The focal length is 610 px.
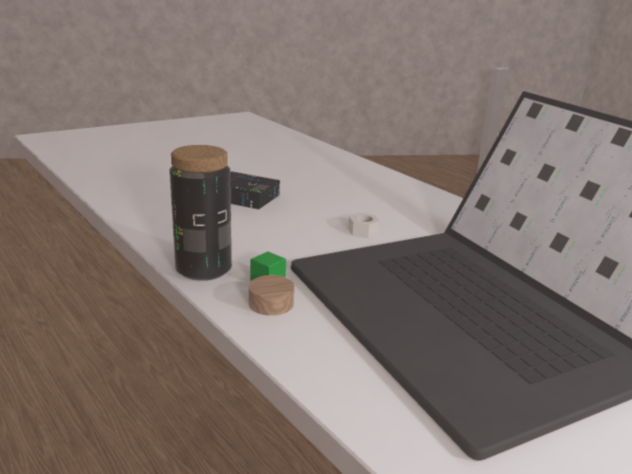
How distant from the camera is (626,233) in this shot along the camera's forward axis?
0.625 metres

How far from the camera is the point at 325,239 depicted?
0.829 metres

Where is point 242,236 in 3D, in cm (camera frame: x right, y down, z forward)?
(-9.9, -0.1, 82.7)

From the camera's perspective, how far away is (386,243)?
79.6 centimetres

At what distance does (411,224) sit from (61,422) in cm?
121.6

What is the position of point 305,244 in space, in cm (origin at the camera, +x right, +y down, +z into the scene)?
(-1.4, 0.9, 81.3)

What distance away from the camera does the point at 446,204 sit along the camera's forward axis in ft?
3.191

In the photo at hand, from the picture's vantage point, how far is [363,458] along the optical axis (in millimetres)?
462

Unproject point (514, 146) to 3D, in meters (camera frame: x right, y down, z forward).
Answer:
(0.261, -0.119, 0.783)

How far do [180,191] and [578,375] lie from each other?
0.441 metres

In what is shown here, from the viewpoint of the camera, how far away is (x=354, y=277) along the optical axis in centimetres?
70.4

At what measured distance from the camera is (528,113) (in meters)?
0.783

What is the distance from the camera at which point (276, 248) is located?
0.796 m

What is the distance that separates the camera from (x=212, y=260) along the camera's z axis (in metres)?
0.696

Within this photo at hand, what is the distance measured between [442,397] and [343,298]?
18.1cm
